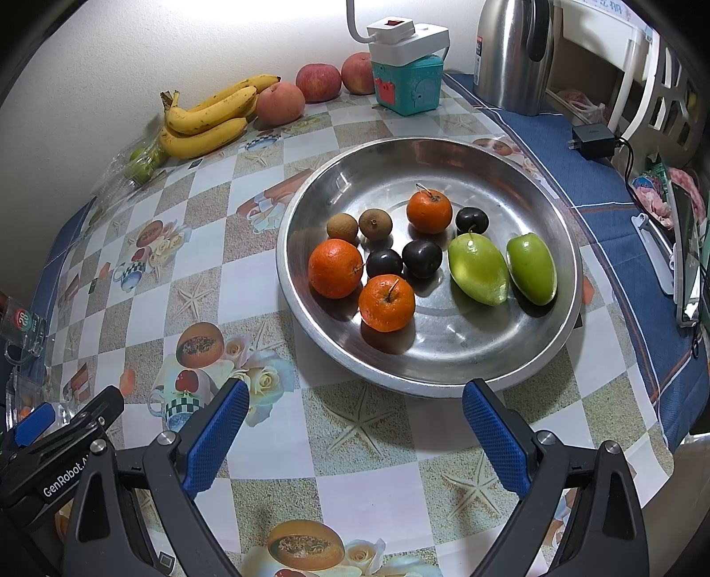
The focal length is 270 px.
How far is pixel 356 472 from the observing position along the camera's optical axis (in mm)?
149

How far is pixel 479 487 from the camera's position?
13.2 centimetres

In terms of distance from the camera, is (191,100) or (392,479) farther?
(191,100)

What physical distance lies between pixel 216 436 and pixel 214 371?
13.0 centimetres

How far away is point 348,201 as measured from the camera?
0.232m

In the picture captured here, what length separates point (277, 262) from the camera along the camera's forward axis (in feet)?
0.597

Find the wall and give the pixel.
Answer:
(111, 53)

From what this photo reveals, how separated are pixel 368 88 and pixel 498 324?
393mm

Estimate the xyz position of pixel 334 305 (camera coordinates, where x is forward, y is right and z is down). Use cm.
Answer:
(19.1, -1.3, 0.0)

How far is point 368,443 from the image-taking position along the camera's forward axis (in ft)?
0.513

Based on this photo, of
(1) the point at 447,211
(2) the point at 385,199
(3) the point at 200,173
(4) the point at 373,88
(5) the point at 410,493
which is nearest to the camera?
(5) the point at 410,493

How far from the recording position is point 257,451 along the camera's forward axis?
0.528 feet

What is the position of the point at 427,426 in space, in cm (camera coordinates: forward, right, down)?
(15.6, 4.7, 7.7)

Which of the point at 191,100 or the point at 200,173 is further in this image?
the point at 191,100

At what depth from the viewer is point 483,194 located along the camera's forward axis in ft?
0.731

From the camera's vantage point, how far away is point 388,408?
164mm

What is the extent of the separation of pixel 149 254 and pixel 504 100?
1.812 feet

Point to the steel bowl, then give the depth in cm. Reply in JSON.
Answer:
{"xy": [444, 153], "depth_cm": 22.4}

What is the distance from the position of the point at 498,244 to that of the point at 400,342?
12.0cm
